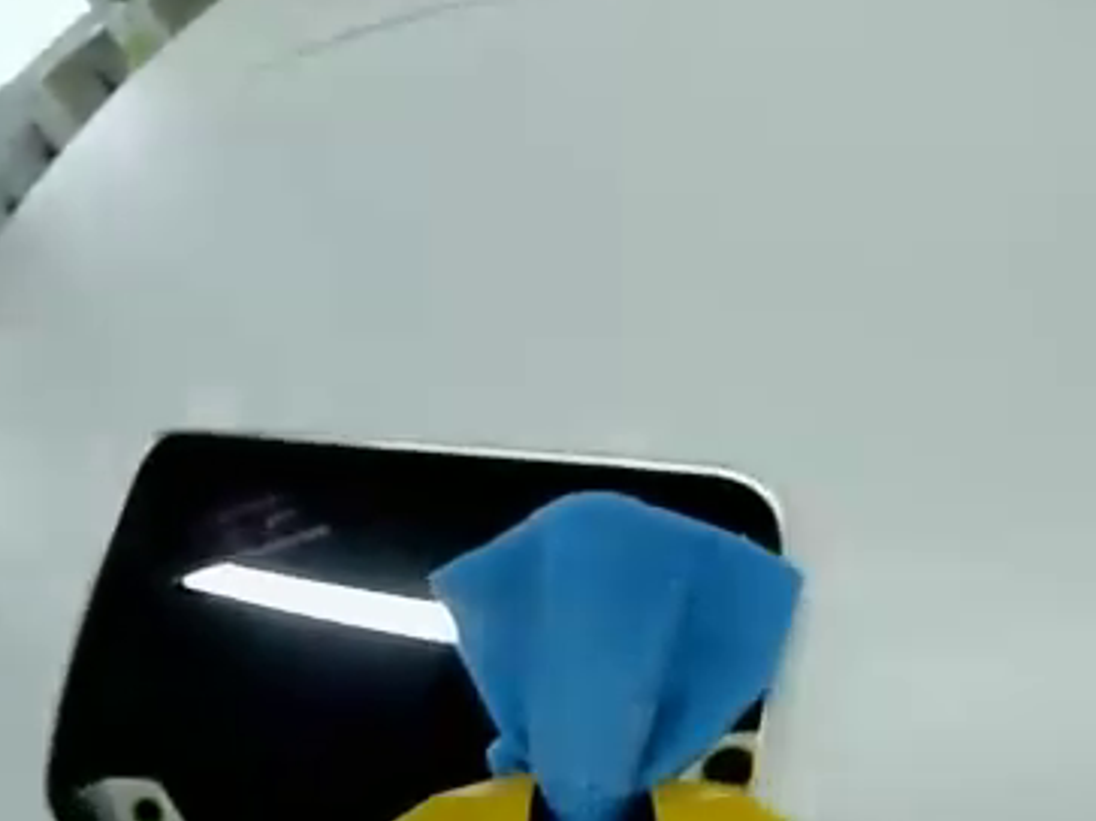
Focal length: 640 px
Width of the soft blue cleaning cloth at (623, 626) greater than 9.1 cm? No
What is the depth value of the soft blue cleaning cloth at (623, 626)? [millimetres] 107 mm
